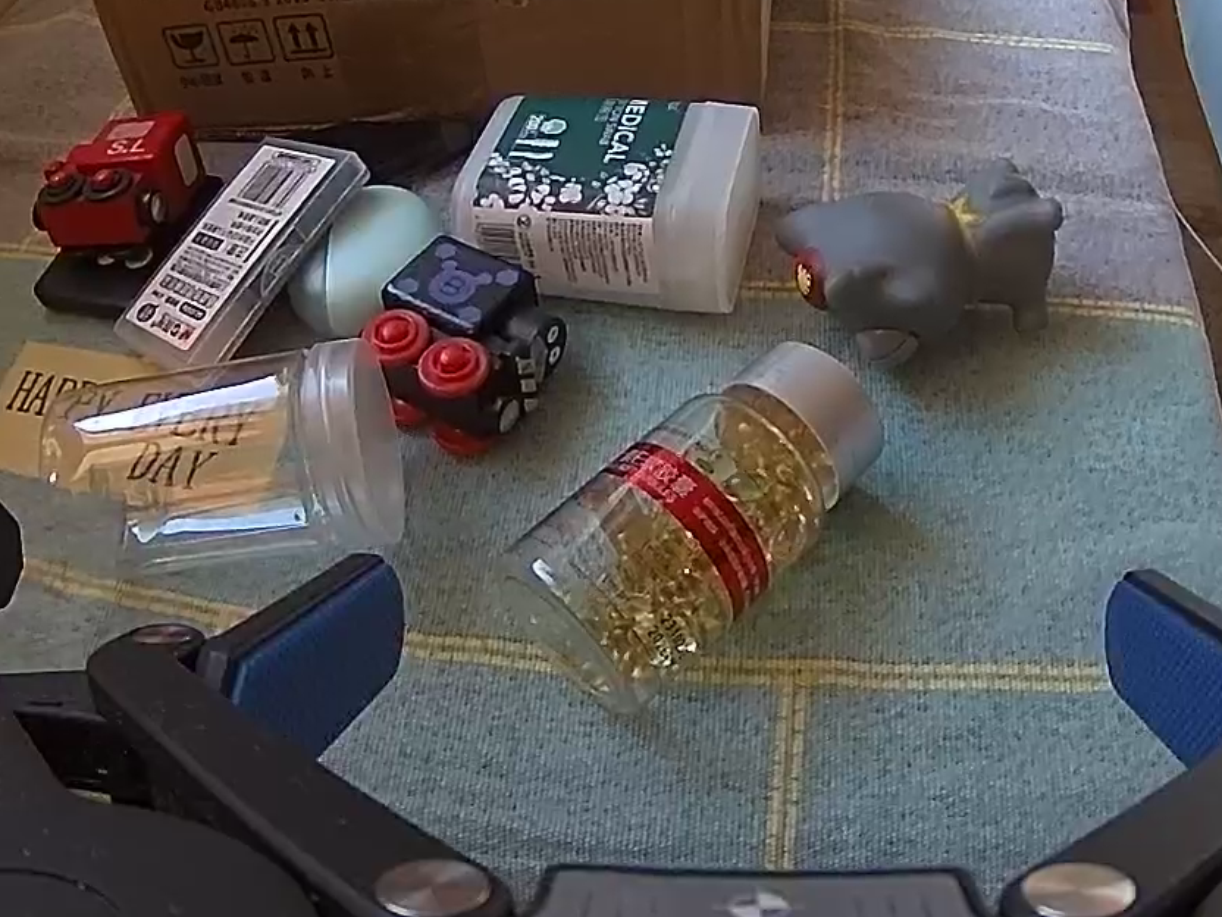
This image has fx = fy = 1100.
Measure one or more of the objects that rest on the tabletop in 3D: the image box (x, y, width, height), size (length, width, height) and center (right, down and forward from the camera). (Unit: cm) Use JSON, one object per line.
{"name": "glass jar with red label", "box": [505, 342, 378, 372], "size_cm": [9.2, 4.5, 4.5], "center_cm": [2.3, 1.7, 25.5]}
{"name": "gray animal figurine", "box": [776, 160, 287, 204], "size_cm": [7.7, 4.1, 4.2], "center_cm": [8.7, -4.6, 29.6]}
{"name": "white green medicine bottle", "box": [449, 96, 310, 217], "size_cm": [8.7, 5.5, 4.3], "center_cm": [0.0, -7.3, 32.4]}

